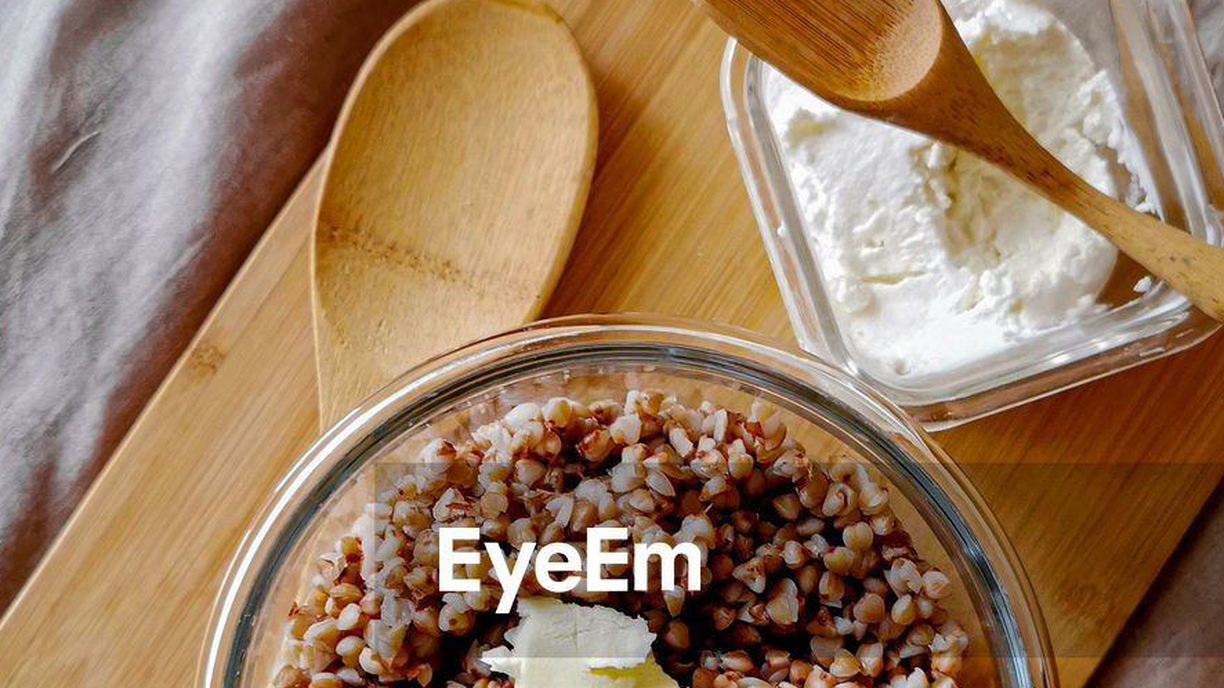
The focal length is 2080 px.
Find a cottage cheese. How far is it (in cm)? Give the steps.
Pixel: (953, 207)
Edge pixels: (850, 346), (1081, 42)
Size in pixels = √((1081 - 850)² + (346 - 42)²) = 382 px
Real size ≈ 8.0 cm
Depth = focal length · real size / size in pixels = 2080 · 8.0 / 382 = 43.6 cm
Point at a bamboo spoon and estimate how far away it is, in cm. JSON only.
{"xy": [380, 307], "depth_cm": 44.7}
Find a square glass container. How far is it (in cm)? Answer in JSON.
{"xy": [1156, 119], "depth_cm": 44.1}
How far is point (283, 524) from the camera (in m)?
0.411
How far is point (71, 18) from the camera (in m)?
0.485
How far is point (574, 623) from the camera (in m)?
0.381
